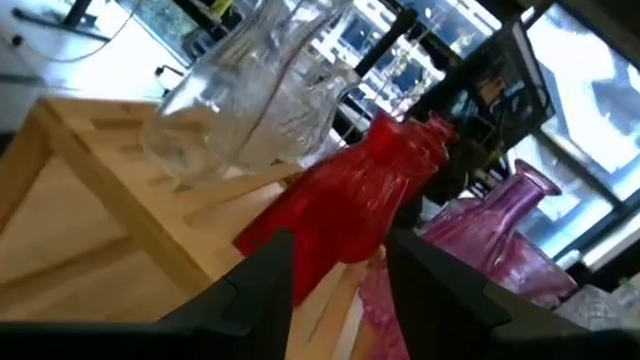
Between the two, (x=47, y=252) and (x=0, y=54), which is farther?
(x=0, y=54)

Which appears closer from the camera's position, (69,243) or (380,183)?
(380,183)

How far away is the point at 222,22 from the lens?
7.829 ft

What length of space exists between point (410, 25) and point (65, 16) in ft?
9.084

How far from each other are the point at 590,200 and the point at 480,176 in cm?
364.3

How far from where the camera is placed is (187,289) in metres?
0.197

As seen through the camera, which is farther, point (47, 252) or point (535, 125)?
point (535, 125)

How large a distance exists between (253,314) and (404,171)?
0.176 m

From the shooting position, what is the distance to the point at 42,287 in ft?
1.010

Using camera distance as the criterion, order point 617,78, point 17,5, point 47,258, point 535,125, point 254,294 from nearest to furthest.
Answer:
point 254,294, point 47,258, point 535,125, point 17,5, point 617,78

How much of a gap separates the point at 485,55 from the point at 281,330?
1.122 meters

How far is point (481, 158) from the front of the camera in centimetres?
56.2

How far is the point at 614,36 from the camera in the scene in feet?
10.201

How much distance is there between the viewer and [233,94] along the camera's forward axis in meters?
0.287

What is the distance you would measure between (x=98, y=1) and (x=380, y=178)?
12.475 ft

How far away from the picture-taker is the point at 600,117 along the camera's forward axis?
338.2 centimetres

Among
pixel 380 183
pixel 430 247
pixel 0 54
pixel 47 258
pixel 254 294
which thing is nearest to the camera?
pixel 254 294

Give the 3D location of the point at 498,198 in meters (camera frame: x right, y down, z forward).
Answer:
(0.155, 0.016, 0.349)

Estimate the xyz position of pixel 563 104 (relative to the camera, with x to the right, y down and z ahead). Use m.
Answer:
(2.068, -0.646, 3.425)

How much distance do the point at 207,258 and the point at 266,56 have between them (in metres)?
0.156

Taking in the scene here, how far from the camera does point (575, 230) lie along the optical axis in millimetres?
3539

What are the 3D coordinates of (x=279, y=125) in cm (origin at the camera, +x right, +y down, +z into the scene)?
(-3.3, -4.4, 31.3)

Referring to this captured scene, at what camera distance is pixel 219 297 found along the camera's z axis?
0.216 ft
